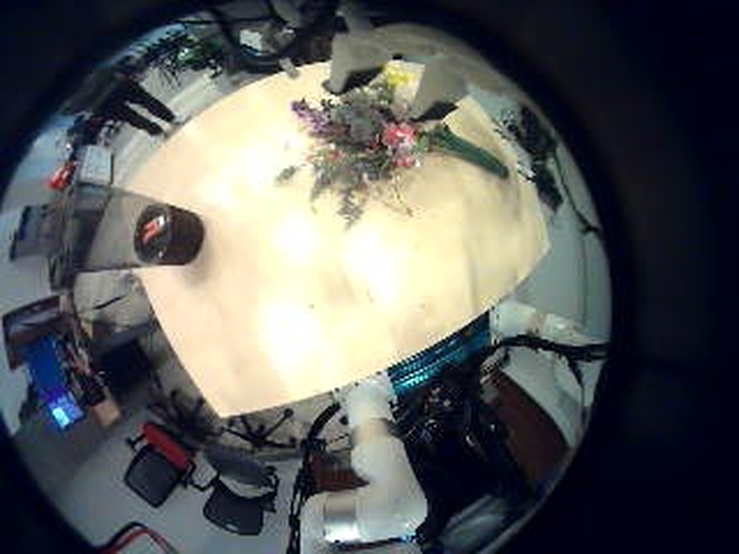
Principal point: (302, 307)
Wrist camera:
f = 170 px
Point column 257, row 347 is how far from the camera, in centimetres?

34.4 cm.

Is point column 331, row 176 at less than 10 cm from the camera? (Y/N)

N.

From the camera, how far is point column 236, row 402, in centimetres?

38.8 cm.

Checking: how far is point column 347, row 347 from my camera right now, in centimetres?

32.0 cm.

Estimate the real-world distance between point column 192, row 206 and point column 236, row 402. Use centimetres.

47.2 cm.

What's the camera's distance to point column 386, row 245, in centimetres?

27.2 cm.

